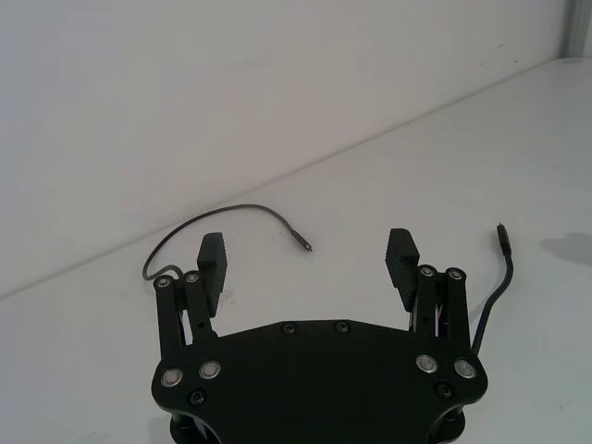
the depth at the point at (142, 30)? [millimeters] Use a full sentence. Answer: The distance from the camera to the point at (142, 30) is 408 millimetres.
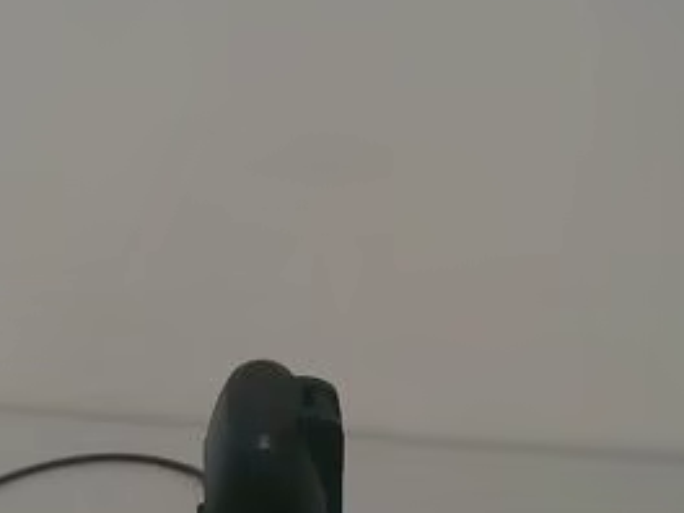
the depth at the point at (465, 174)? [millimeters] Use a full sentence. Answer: The distance from the camera to the point at (465, 174) is 584 millimetres.
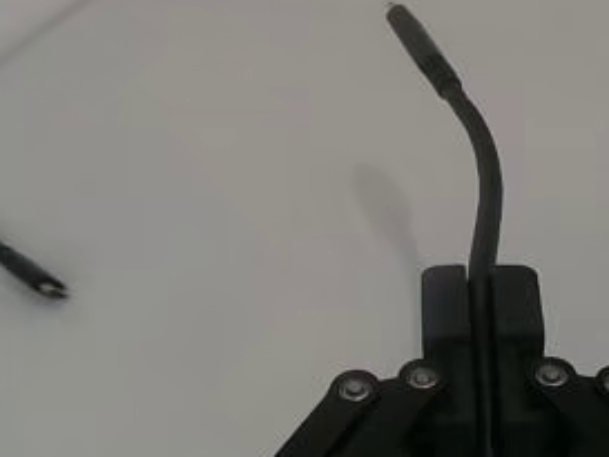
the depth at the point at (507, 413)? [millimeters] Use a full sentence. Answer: The distance from the camera to the point at (507, 413) is 147 millimetres.
